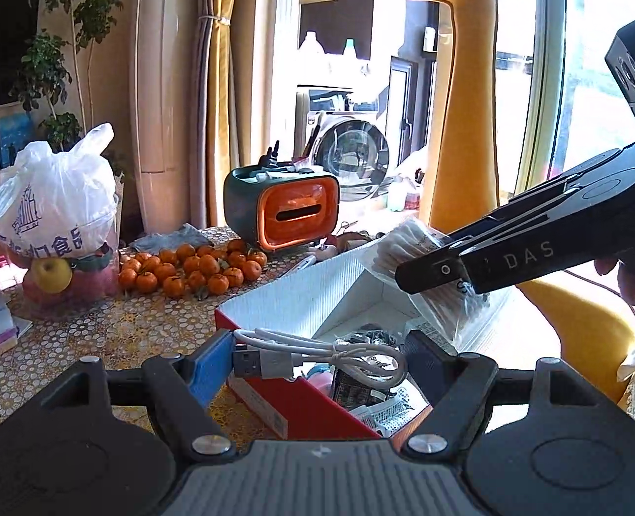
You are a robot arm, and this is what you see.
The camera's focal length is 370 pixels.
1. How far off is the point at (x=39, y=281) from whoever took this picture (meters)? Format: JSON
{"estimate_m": 0.422}
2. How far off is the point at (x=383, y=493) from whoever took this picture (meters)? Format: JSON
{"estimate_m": 0.048}
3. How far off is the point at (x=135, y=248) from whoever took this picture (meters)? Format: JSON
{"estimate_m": 0.674}
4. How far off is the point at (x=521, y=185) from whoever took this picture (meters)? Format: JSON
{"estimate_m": 0.969}
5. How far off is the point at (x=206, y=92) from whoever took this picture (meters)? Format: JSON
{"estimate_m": 1.387}
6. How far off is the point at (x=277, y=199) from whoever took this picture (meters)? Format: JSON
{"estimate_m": 0.634}
